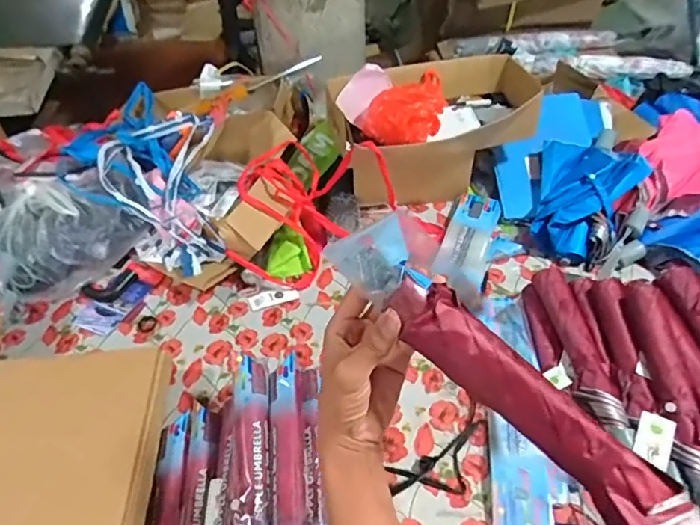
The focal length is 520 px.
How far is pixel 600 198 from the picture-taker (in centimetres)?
95.6

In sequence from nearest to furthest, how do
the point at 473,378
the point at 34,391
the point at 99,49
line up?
1. the point at 473,378
2. the point at 34,391
3. the point at 99,49

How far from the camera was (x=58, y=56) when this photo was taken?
60.61 inches

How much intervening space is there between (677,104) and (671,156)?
18.4cm

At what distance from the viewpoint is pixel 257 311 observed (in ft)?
3.112

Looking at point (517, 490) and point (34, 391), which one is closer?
point (517, 490)

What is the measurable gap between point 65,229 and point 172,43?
1.941 metres

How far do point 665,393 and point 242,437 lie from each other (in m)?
0.577

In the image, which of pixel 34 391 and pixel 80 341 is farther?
pixel 80 341

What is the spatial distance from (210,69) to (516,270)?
89.1 cm

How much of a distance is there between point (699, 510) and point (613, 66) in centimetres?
122.9

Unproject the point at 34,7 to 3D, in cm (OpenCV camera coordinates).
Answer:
(-115.3, -93.3, 186.4)

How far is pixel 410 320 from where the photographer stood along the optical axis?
1.258 feet

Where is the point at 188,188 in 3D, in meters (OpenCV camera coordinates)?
(-0.333, -0.154, 1.060)

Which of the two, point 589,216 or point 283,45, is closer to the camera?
point 589,216

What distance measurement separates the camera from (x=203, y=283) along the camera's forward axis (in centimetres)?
96.5

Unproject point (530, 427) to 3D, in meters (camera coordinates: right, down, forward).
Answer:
(0.129, 0.118, 0.372)

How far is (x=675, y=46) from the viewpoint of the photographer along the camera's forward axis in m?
1.542

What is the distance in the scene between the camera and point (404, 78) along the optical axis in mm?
1062

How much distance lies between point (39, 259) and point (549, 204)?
97.6cm

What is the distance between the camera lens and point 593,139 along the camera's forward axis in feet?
3.556

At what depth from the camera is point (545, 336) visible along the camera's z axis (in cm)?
84.6

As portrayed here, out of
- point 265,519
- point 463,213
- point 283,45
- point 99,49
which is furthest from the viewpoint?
point 99,49
